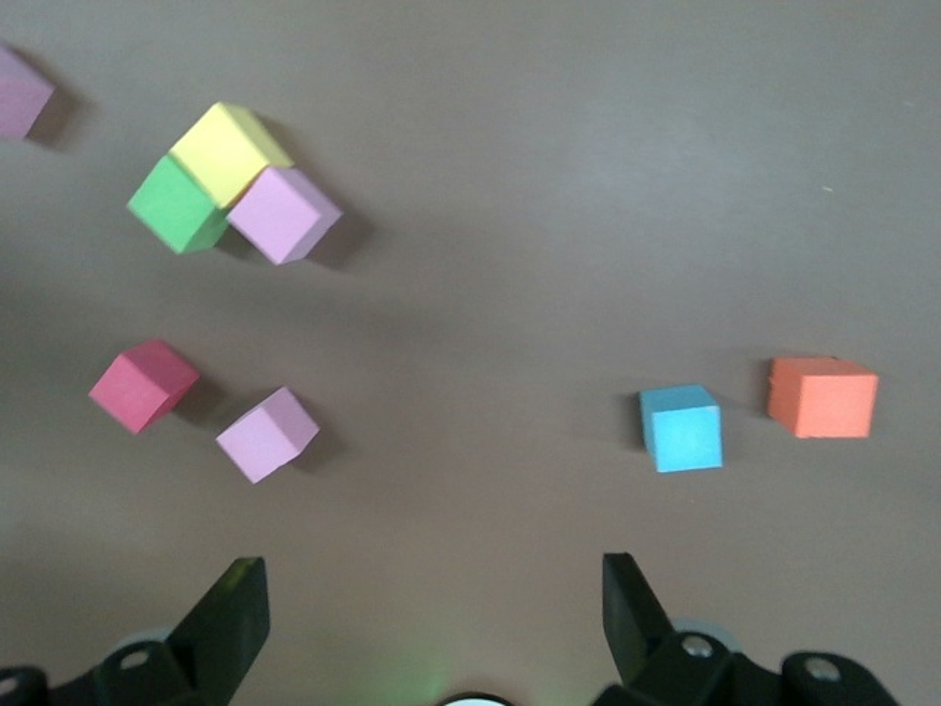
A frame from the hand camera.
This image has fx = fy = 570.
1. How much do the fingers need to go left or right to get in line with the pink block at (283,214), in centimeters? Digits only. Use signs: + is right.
-15.0
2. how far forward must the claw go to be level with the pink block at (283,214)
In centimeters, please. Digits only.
34.4
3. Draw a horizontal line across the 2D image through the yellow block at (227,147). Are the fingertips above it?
no
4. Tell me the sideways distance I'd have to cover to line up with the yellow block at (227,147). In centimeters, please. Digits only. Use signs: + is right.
-19.5
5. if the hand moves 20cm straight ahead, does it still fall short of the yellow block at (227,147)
yes
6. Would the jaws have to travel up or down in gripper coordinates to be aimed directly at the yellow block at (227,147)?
up
